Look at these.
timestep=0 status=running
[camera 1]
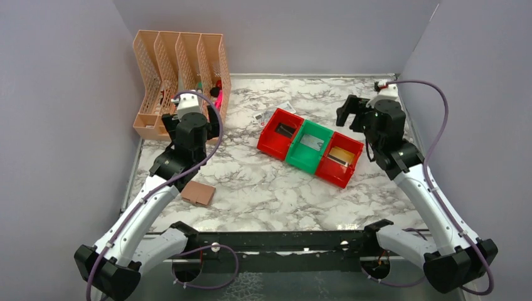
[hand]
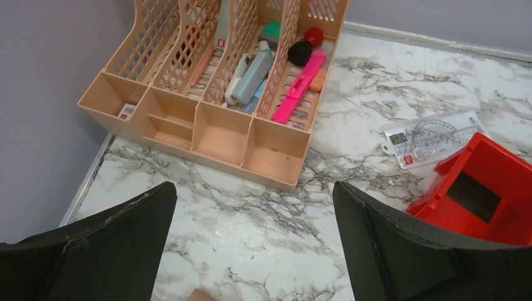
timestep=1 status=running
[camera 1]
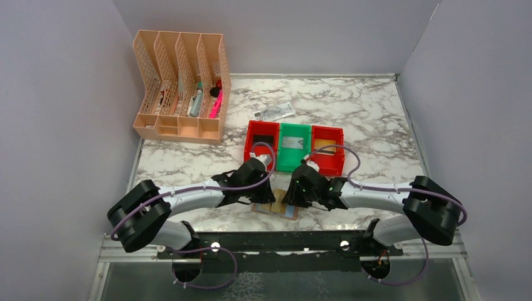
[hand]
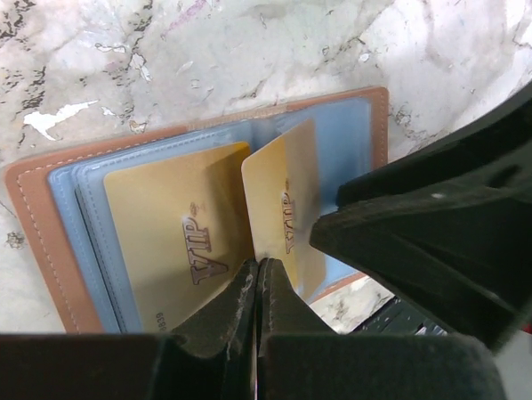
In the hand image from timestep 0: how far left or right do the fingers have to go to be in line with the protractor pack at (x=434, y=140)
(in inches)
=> Right: 11.3 in.
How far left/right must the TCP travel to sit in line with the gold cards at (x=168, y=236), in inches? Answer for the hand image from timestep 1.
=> Left: 1.3 in.
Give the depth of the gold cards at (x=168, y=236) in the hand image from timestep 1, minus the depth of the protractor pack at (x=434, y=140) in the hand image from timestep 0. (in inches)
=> -12.5 in.
